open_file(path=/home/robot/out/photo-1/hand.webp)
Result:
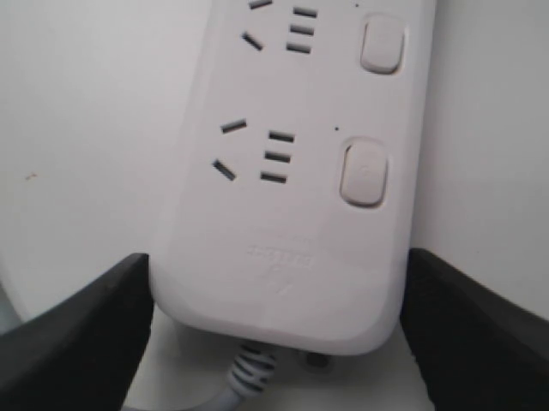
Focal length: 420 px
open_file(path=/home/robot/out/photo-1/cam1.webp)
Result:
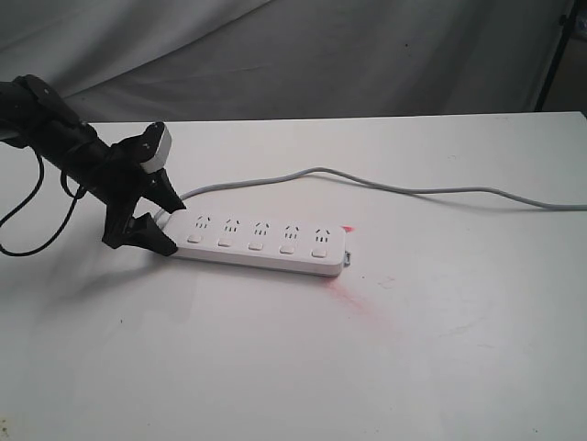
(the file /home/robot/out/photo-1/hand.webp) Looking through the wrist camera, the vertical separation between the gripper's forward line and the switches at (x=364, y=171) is thirty-five millimetres up.
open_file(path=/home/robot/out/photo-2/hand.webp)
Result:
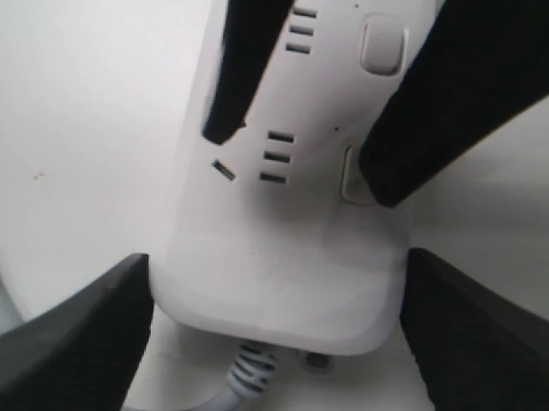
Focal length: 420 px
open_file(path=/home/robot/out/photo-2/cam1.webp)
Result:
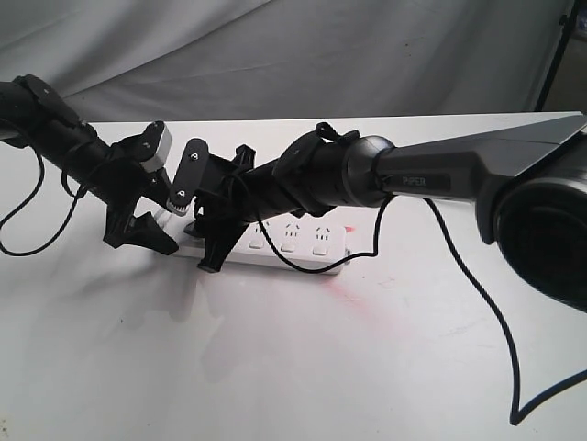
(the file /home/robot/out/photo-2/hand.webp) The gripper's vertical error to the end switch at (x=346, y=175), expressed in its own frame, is thirty-four millimetres up.
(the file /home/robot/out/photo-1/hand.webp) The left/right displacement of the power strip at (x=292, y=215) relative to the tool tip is three millimetres right.
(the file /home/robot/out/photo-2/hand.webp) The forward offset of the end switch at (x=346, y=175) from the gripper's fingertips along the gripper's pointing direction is eight millimetres.
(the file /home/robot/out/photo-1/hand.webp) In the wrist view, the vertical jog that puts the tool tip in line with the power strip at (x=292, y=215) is twenty-five millimetres up.
